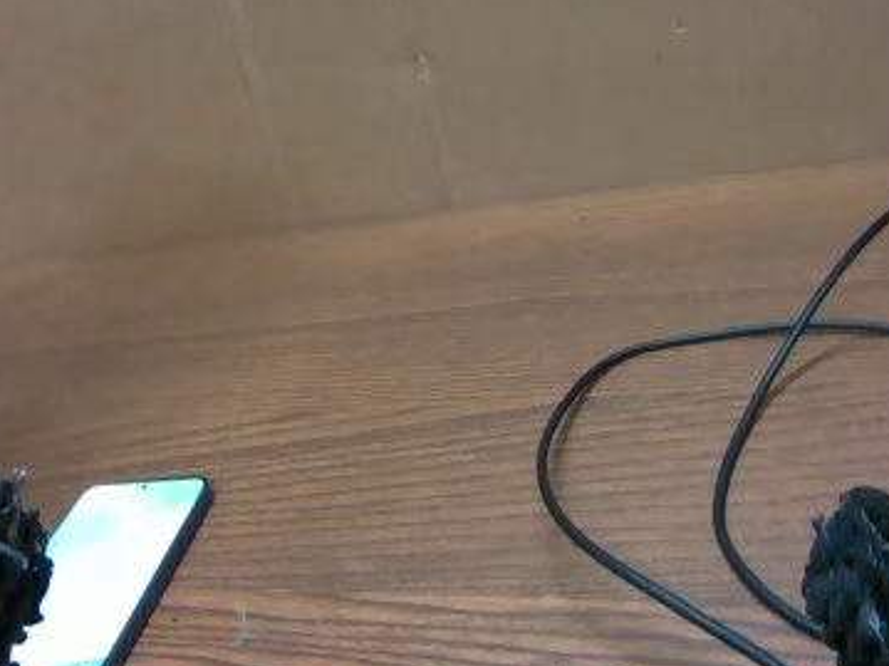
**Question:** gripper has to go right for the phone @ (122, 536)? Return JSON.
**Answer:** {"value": false}

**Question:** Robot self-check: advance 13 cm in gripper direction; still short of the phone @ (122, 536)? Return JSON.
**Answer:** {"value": true}

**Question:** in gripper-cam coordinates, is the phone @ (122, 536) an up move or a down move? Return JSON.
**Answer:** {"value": "down"}

